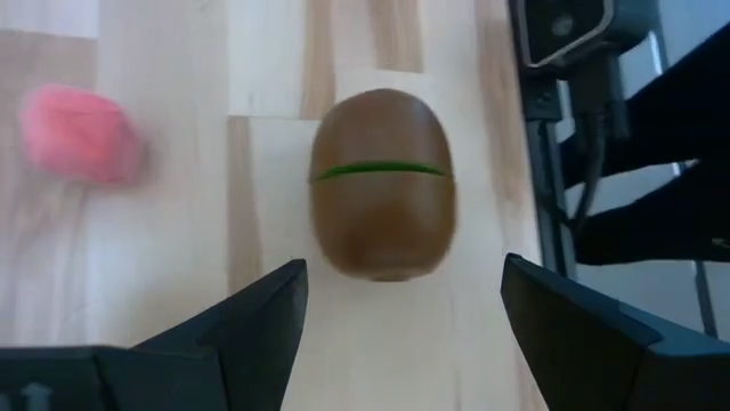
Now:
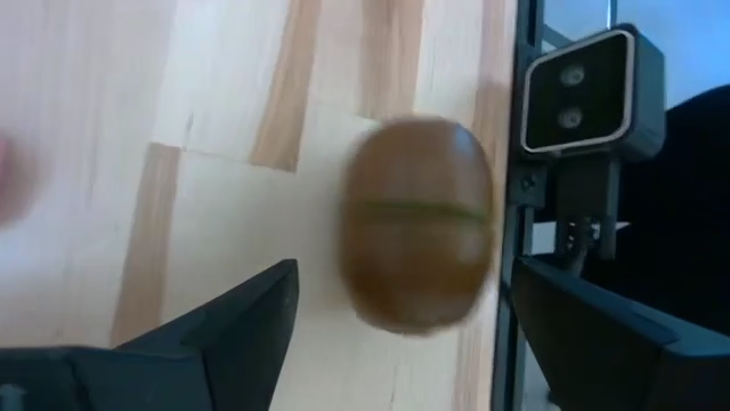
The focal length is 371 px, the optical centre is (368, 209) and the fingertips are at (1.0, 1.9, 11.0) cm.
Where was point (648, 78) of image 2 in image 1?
out of view
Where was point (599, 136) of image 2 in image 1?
[589, 30]
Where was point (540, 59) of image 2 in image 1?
out of view
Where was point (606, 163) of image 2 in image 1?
[604, 54]
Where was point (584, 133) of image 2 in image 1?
[576, 32]
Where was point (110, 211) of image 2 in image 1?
[211, 180]
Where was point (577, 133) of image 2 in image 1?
[570, 35]
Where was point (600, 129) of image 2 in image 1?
[589, 24]
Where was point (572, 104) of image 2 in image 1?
[562, 12]
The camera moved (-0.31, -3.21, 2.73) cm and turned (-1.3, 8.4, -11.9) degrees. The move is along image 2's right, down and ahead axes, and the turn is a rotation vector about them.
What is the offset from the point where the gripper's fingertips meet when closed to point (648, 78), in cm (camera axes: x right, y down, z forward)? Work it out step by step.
Match in image 1: out of view, so can't triangulate
Estimated depth ≈ 13.2 cm
Right of the camera = (x − centre x) × depth ÷ focal length = (648 − 368) × 13.2 ÷ 371 = 10.0 cm
Down from the camera = (y − centre y) × depth ÷ focal length = (78 − 209) × 13.2 ÷ 371 = -4.7 cm
From the fingertips = (right, down, depth) − fingertips = (10.0, -4.7, 13.2) − (1.0, 1.9, 11.0) = (9.0, -6.6, 2.2) cm
Would closing now pinch that exact spot? no
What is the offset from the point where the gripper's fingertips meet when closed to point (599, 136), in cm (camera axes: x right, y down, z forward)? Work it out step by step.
Match in image 1: (589, 30)
Lens distortion: small
With the camera's turn undone = (589, 30) rotated by (1.3, -8.4, 11.9) degrees = (553, 75)
Shift in y = 75 − 136 = -61 px
Pixels from centre = 75 − 209 = -134 px
Depth = (focal length × move down − pixels from centre × move ahead) ÷ shift = (371 × (-3.21) − (-134) × 2.73) ÷ (-61) = (-1190.91 − (-365.82)) ÷ (-61) = -825.09 ÷ (-61) = 13.5 cm
Right of the camera = (x − centre x) × depth ÷ focal length = (599 − 368) × 13.5 ÷ 371 = 8.4 cm
Down from the camera = (y − centre y) × depth ÷ focal length = (136 − 209) × 13.5 ÷ 371 = -2.7 cm
From the fingertips = (right, down, depth) − fingertips = (8.4, -2.7, 13.5) − (1.0, 1.9, 11.0) = (7.4, -4.6, 2.5) cm
Would closing now pinch that exact spot? no
